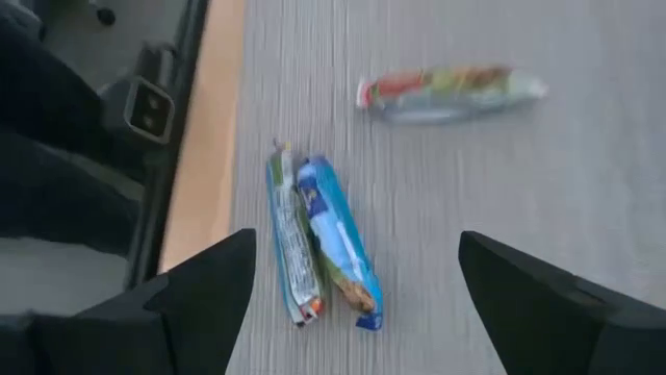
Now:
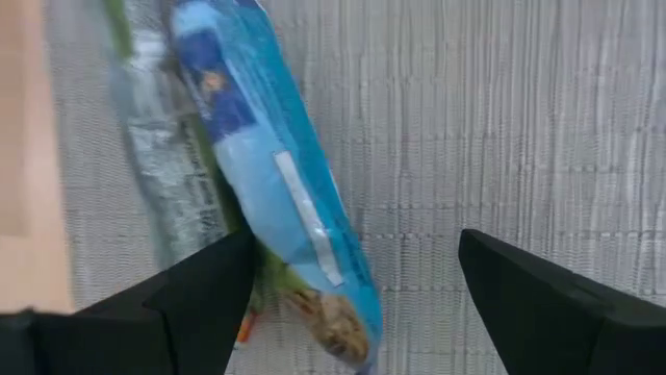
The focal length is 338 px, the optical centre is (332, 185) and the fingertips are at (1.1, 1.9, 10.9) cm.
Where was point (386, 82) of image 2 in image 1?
[384, 193]
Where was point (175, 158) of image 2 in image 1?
[292, 225]
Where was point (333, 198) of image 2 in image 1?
[360, 243]
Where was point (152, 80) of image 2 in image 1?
[287, 193]
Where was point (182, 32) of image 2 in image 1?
[301, 175]
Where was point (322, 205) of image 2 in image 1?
[355, 245]
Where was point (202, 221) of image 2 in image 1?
[301, 252]
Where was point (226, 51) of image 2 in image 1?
[317, 182]
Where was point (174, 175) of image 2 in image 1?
[291, 232]
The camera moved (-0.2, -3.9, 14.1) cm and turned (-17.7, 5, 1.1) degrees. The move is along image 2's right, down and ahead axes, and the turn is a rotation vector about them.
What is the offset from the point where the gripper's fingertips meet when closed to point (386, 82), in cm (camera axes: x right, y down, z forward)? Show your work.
Match in image 1: (384, 193)
Lens distortion: small
Corrected for the turn = (384, 193) rotated by (17.7, -5, -1.1) degrees = (355, 86)
Disparity in x = 355 - 386 = -31 px
Pixels from centre = 355 - 332 = 23 px
Depth = (focal length × move right - pixels from centre × move ahead) / disparity = (338 × (-0.2) - 23 × 14.1) / (-31) = (-67.6 - 324.3) / (-31) = -391.9 / (-31) = 12.6 cm
Right of the camera = (x - centre x) × depth / focal length = (386 - 332) × 12.6 / 338 = 2.0 cm
Down from the camera = (y - centre y) × depth / focal length = (82 - 185) × 12.6 / 338 = -3.8 cm
Offset = (right, down, depth) - fingertips = (2.0, -3.8, 12.6) - (1.1, 1.9, 10.9) = (0.9, -5.7, 1.7) cm
Between the fingers? no
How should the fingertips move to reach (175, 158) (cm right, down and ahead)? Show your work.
Match in image 1: (292, 225)
Lens distortion: small
Corrected for the turn = (292, 225) rotated by (17.7, -5, -1.1) degrees = (261, 120)
Disparity in x = 261 - 175 = 86 px
Pixels from centre = 261 - 332 = -71 px
Depth = (focal length × move right - pixels from centre × move ahead) / disparity = (338 × (-0.2) - (-71) × 14.1) / 86 = (-67.6 - (-1001.1)) / 86 = 933.5 / 86 = 10.9 cm
Right of the camera = (x - centre x) × depth / focal length = (175 - 332) × 10.9 / 338 = -5.1 cm
Down from the camera = (y - centre y) × depth / focal length = (158 - 185) × 10.9 / 338 = -0.9 cm
Offset = (right, down, depth) - fingertips = (-5.1, -0.9, 10.9) - (1.1, 1.9, 10.9) = (-6.2, -2.8, 0.0) cm
Between the fingers? no
